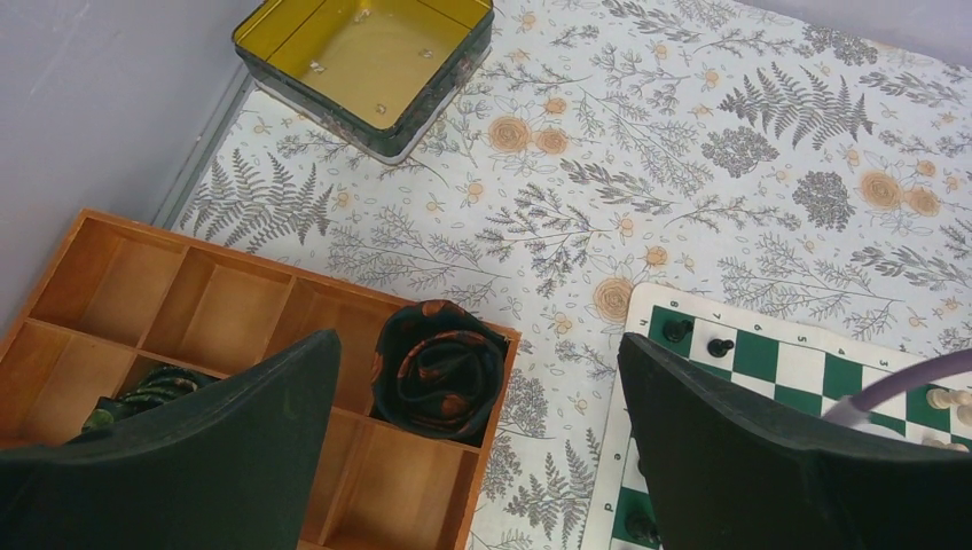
farthest of the orange wooden tray located at 126,275 and the rolled dark cloth located at 438,369: The orange wooden tray
the rolled dark cloth located at 438,369 aperture needed: 8.7 cm
